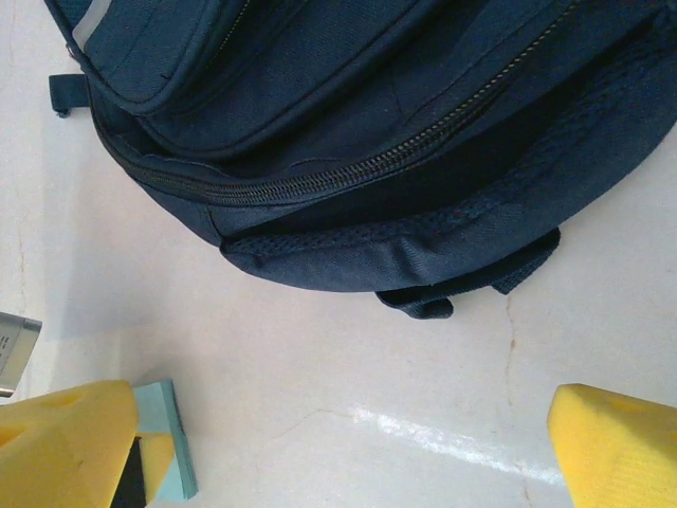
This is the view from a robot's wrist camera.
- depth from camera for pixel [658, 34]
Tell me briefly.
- The z-distance from the camera to pixel [658, 34] is 95 millimetres.
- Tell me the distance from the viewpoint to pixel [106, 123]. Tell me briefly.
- The depth of pixel [106, 123] is 226 millimetres.
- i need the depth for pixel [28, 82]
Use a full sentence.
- In this image, the depth of pixel [28, 82] is roughly 396 millimetres.
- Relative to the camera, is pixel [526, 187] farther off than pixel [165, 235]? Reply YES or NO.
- NO
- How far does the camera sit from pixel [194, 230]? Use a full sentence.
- From the look of it, pixel [194, 230] is 179 millimetres from the camera.
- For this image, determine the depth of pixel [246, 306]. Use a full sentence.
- Relative to the camera, pixel [246, 306] sits at a depth of 238 millimetres.
